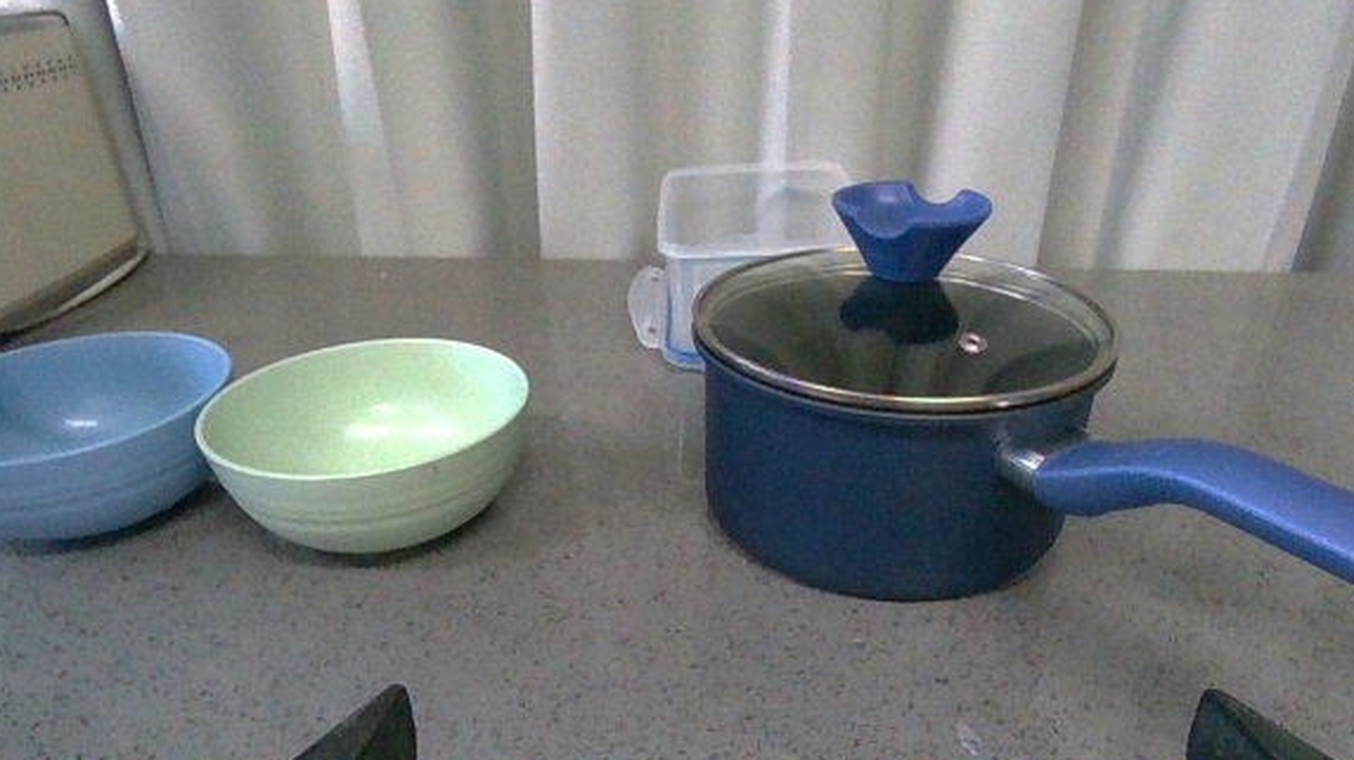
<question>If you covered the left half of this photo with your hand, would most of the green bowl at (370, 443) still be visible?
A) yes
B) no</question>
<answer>B) no</answer>
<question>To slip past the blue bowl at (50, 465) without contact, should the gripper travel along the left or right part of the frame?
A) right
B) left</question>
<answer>A) right</answer>
